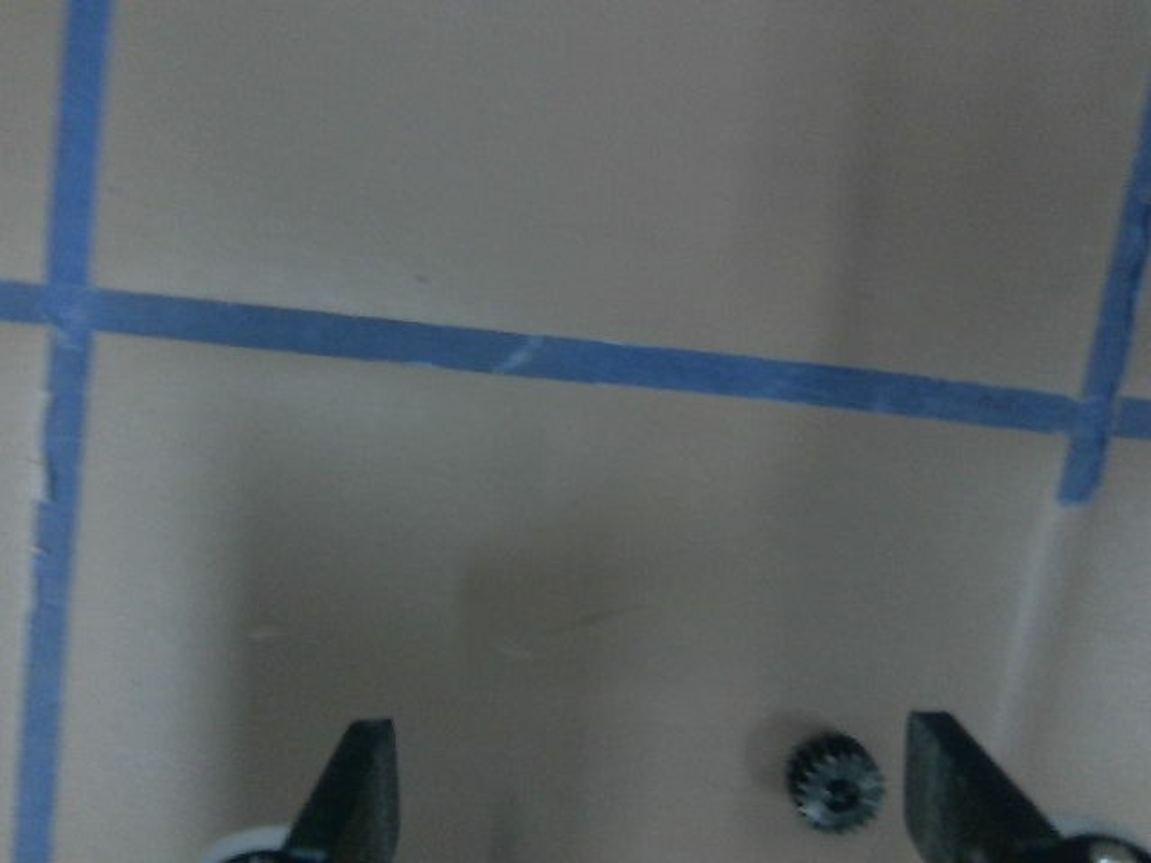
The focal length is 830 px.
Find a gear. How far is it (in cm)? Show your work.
Position in the image: (833, 774)
Edges: (813, 739), (857, 827)
Size in the image = √((857 − 813)² + (827 − 739)²) = 98 px
Physical size ≈ 2.3 cm
Depth = focal length × physical size / size in the image = 830 × 2.3 / 98 = 19.5 cm
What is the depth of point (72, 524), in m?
0.196
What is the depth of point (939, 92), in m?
0.189
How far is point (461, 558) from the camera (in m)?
0.200
